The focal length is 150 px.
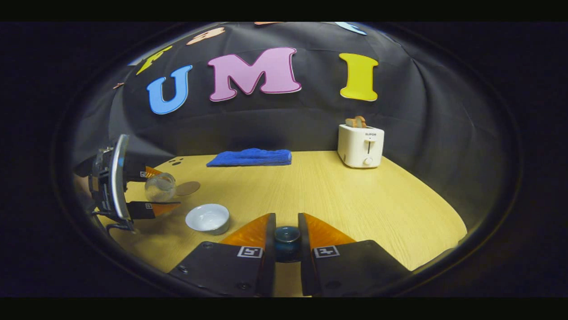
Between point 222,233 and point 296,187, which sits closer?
point 222,233

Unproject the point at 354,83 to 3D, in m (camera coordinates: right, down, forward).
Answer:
(0.291, -0.361, 0.468)

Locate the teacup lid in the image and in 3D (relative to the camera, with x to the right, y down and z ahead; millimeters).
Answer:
(286, 236), at (2, 67, 98)

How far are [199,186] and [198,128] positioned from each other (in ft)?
1.18

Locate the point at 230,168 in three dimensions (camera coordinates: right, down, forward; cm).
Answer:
(-20.6, 3.5, 52.6)

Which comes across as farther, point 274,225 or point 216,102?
point 216,102

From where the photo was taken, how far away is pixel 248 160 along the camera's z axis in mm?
543

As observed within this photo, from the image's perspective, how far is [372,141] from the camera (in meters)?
0.39

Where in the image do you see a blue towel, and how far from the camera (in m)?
[250, 157], 0.571 m

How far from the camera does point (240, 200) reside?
12.84 inches

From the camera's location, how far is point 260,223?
115 millimetres

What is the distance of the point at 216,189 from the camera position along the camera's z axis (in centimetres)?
38.2

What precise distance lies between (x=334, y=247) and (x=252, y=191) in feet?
1.06

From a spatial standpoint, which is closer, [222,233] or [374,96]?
[222,233]

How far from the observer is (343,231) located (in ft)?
0.67

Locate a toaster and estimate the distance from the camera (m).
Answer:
(360, 145), 0.412 m

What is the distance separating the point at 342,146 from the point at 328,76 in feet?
1.09

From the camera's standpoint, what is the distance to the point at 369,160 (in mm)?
422

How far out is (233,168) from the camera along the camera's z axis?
1.719 feet

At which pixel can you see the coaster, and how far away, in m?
(188, 188), 0.380 m

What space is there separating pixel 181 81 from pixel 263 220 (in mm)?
752
